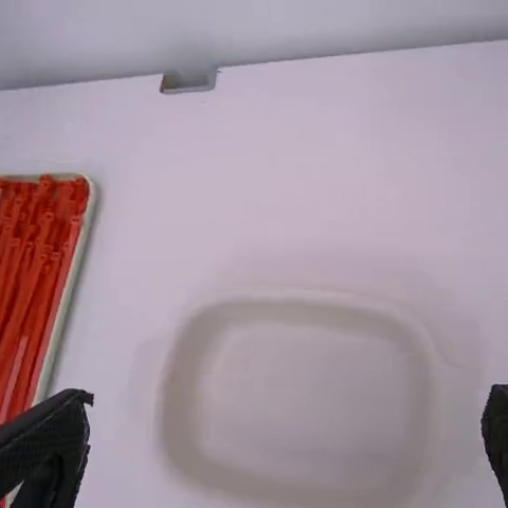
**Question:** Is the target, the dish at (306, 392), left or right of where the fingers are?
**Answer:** right

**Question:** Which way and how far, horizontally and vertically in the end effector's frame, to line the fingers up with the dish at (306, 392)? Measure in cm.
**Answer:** right: 1 centimeter / down: 15 centimeters

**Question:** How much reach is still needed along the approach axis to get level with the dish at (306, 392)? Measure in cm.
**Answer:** 16 centimeters

